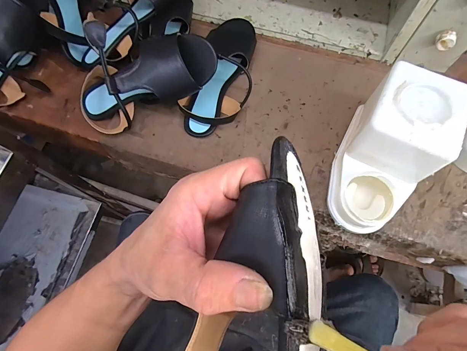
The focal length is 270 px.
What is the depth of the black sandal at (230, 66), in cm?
44.3
